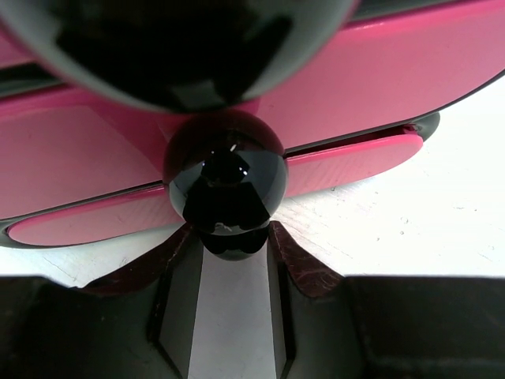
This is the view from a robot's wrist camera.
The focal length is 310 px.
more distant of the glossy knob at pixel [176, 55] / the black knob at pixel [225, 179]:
the black knob
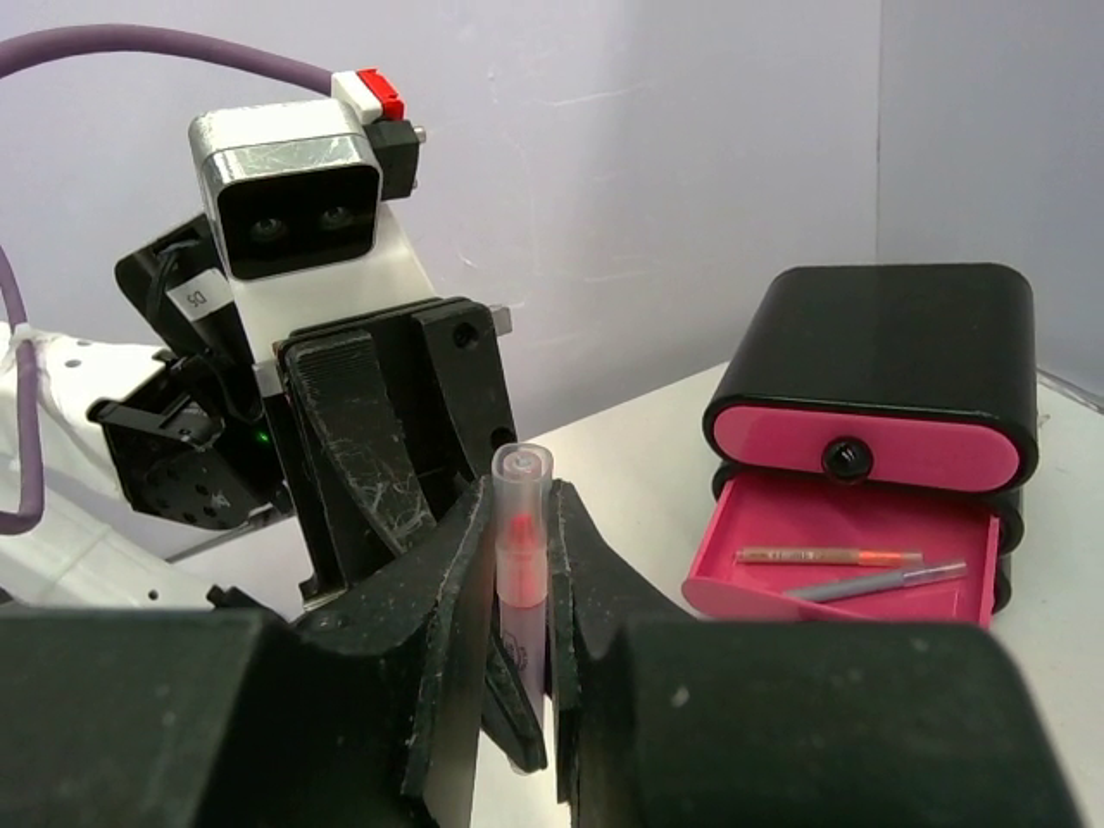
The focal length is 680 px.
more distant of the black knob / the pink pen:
the black knob
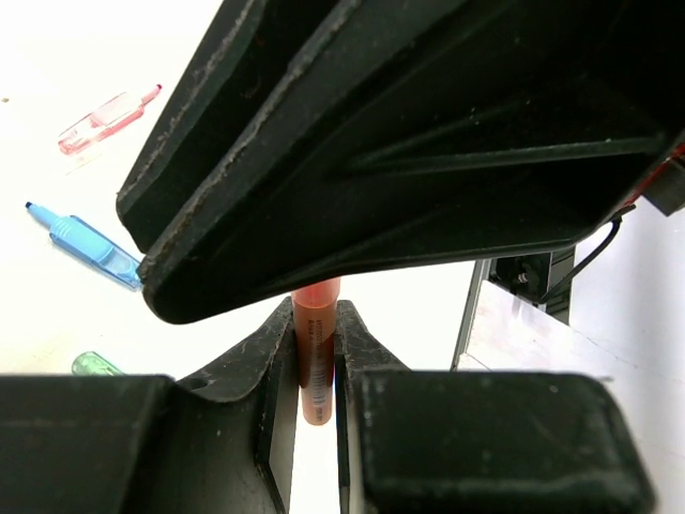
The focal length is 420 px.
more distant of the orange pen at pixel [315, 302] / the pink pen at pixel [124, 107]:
the pink pen
